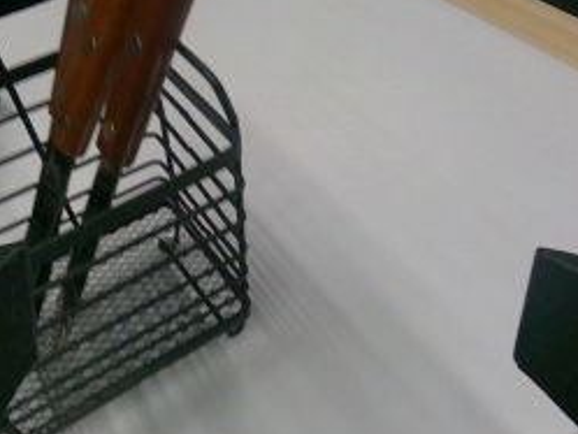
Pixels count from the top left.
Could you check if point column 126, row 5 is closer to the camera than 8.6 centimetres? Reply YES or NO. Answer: NO
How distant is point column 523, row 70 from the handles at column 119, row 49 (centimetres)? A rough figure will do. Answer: Straight line: 32 centimetres.
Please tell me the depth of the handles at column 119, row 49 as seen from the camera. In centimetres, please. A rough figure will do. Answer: It's roughly 14 centimetres from the lens.
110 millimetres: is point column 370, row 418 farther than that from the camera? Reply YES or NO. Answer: YES
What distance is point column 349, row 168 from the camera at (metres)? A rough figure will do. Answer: It's about 0.31 metres away.
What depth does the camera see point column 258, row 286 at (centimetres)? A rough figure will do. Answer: Point column 258, row 286 sits about 26 centimetres away.
